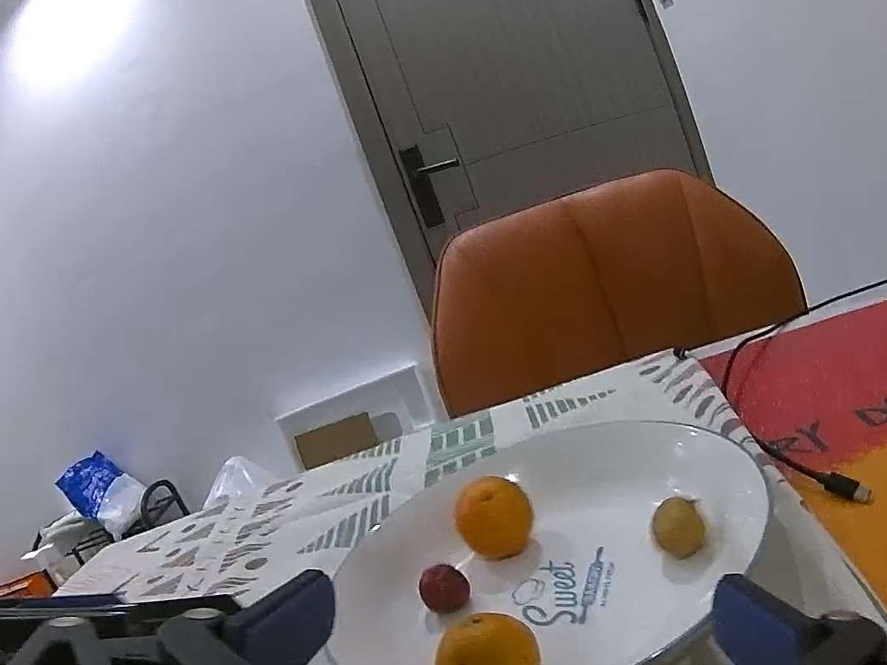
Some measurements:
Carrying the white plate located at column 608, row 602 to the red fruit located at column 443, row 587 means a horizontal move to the left in the frame.
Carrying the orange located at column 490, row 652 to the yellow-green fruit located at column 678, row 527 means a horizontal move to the right in the frame.
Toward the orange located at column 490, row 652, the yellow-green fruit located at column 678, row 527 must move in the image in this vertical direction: down.
